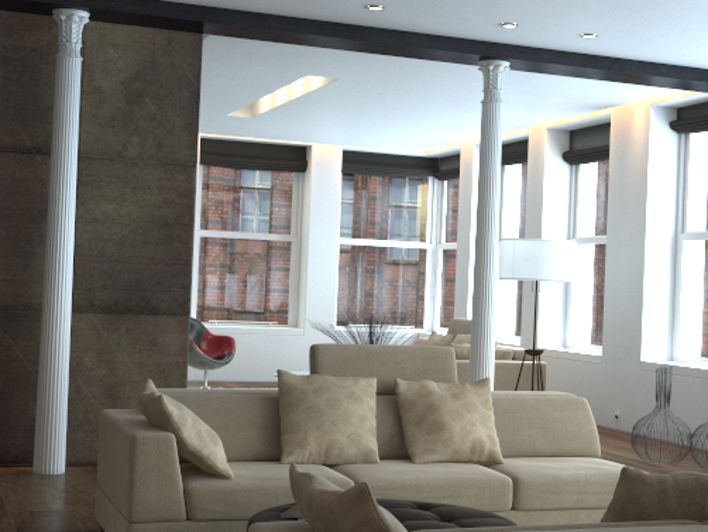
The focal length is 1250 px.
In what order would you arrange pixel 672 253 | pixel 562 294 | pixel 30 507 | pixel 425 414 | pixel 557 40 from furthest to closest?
pixel 562 294 > pixel 672 253 > pixel 557 40 > pixel 30 507 > pixel 425 414

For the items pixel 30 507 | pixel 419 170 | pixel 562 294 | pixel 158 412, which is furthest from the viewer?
pixel 419 170

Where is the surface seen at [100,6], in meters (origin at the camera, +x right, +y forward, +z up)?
(-1.57, 7.87, 1.61)

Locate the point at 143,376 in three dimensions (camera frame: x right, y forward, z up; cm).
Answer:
(-139, 839, -73)

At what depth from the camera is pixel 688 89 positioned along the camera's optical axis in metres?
9.67

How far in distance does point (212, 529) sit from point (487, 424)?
1586 mm

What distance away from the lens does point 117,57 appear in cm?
833

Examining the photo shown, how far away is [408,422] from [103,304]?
286 centimetres

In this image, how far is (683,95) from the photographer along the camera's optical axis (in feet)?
35.2

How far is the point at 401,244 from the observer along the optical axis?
16.6m

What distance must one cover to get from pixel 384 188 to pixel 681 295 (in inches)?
240

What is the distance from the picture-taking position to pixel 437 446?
6122 millimetres

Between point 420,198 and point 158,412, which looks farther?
point 420,198

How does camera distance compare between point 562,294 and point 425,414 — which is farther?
point 562,294

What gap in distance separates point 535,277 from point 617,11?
12.1 ft

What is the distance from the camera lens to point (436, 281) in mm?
16665

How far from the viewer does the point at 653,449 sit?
10.2 m

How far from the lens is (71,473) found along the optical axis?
26.1 ft

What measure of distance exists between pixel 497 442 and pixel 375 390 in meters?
0.66

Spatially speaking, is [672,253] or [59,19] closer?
[59,19]

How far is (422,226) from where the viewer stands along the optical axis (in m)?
16.7

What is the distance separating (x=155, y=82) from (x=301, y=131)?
20.2 ft

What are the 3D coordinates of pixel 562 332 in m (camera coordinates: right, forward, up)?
(2.22, 13.22, -0.71)
